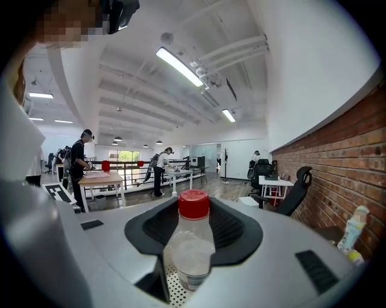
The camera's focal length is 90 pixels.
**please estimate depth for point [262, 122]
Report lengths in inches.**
About 148.2 inches.

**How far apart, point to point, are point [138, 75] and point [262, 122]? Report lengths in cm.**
About 534.8 centimeters.

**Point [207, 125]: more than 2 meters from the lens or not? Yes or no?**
Yes.

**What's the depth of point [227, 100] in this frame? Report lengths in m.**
About 2.283 meters.

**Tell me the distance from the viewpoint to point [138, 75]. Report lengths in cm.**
About 187.2 centimeters.

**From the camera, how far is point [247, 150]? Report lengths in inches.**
About 165.5 inches.

